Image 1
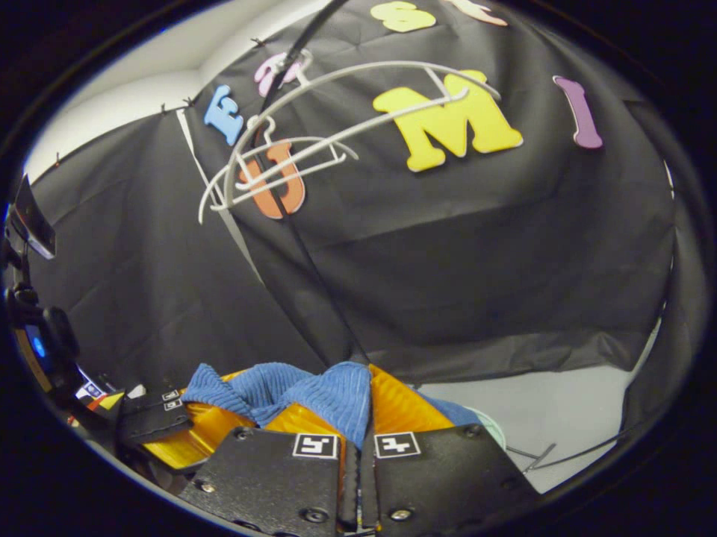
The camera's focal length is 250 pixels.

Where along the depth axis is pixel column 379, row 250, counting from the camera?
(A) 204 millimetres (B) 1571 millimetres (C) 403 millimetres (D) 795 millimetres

D

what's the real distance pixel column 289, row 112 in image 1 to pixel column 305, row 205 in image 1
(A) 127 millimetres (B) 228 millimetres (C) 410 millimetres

C

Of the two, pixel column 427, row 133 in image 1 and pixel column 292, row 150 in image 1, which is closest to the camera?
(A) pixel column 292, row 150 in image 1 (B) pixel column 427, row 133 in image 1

B

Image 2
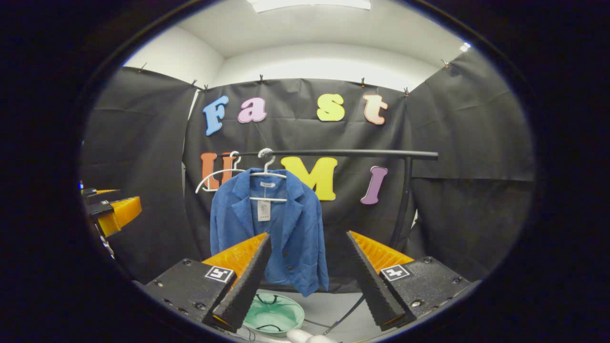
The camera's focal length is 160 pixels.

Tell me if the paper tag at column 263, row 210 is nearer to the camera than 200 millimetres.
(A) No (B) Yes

A

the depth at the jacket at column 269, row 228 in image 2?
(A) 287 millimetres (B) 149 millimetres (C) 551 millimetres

C

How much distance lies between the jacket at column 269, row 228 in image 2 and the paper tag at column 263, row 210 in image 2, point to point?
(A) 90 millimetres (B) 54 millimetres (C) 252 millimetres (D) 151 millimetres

A

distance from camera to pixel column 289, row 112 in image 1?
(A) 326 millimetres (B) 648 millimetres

B

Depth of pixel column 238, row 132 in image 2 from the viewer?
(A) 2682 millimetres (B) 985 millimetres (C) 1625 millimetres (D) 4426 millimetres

B

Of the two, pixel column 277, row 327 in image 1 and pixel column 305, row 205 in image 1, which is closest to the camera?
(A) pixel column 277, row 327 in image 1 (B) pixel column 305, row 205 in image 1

B

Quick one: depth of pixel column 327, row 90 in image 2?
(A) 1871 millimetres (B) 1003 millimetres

B

